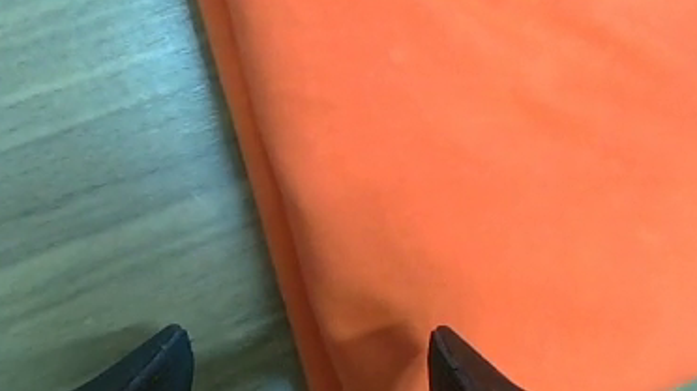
How far ahead, along the approach direction, is the orange cloth seen at 570,58 from the gripper fingers? Report lengths in cm. Answer in JSON.
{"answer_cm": 6.6}
Test item: indicate whether the orange cloth seen at 570,58 is located left or right of the gripper. Answer in JSON.
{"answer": "right"}
